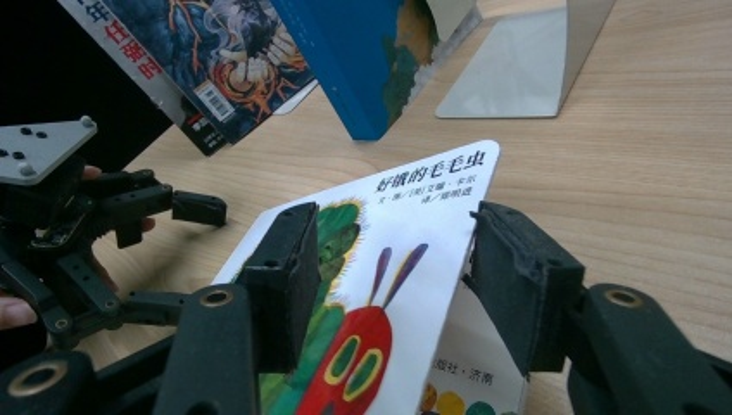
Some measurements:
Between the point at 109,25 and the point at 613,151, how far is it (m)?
It comes to 0.409 m.
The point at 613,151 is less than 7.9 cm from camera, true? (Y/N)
N
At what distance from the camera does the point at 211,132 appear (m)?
About 0.402 m.
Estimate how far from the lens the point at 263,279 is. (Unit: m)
Around 0.071 m.
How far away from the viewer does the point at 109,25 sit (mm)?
Its depth is about 336 mm.
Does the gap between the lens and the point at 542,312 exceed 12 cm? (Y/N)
N
